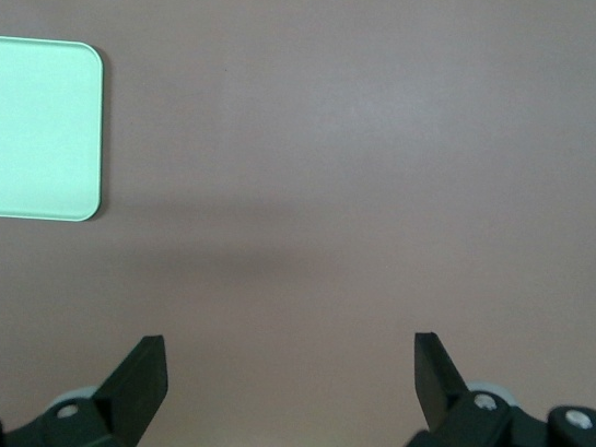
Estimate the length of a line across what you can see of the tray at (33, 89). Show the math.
Physical span ≈ 26.6 cm
Edges: (31, 218), (34, 40)
Span in pixels = √((34 - 31)² + (218 - 40)²) = 178 px
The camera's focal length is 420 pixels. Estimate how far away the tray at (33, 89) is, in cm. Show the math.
Distance = focal length · physical span / span in pixels = 420 · 26.6 / 178 = 62.8 cm
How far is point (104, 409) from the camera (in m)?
0.112
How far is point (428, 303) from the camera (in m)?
0.664
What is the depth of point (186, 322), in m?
0.661
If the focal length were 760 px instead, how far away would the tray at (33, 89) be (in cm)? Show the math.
Distance = focal length · physical span / span in pixels = 760 · 26.6 / 178 = 113.6 cm
